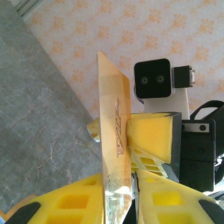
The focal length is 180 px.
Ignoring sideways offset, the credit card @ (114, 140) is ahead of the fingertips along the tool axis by 0.7 centimetres.
